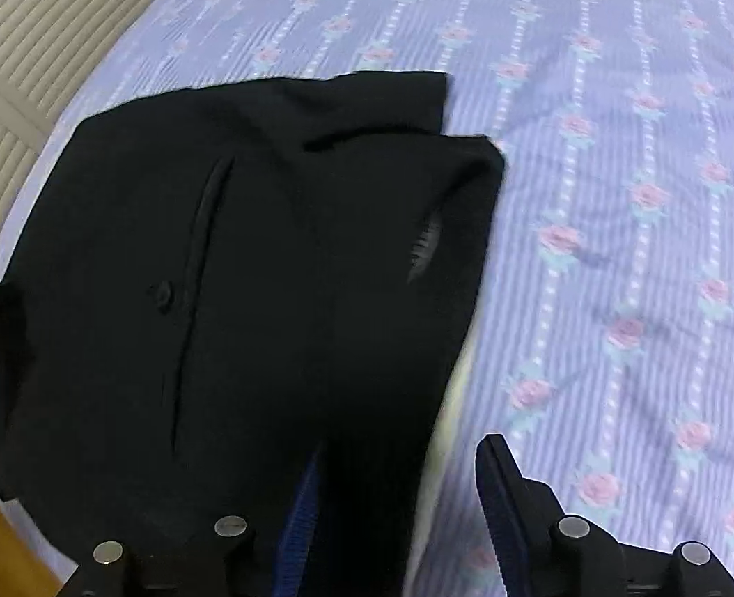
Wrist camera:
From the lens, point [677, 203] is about 0.197 m away.
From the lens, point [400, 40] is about 0.278 m away.
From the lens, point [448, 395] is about 0.184 m away.
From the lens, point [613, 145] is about 0.216 m away.
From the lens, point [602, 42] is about 0.242 m away.
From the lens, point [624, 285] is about 0.193 m away.
